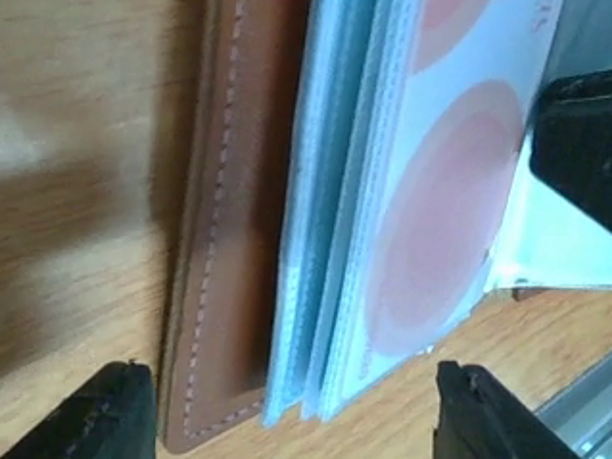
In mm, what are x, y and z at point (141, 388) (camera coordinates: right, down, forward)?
(-21, 20, 97)

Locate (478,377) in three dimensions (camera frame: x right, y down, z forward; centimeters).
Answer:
(2.0, 1.7, 9.0)

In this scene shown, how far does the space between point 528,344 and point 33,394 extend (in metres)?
0.162

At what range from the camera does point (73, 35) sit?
3.43 inches

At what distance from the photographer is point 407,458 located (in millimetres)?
202

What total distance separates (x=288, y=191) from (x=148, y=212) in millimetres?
20

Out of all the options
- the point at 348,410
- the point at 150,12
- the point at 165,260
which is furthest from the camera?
the point at 348,410

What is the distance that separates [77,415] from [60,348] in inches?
1.15

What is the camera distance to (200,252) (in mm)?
109

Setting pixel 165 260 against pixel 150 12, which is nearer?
pixel 150 12

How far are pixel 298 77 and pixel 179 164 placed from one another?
21mm

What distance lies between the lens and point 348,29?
0.100 metres

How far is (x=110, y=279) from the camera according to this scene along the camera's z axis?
107 millimetres

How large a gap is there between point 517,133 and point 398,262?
0.040 m

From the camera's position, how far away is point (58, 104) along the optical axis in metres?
0.090

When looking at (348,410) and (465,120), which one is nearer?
(465,120)

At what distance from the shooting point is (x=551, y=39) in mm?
142

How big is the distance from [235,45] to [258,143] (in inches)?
0.62

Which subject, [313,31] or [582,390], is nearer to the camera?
[313,31]

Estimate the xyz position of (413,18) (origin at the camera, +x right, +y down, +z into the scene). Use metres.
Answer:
(0.015, -0.029, 0.102)

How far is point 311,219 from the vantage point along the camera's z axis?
0.112 metres

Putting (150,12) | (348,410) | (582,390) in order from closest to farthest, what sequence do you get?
(150,12) → (348,410) → (582,390)

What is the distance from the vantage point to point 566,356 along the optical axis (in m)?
0.258
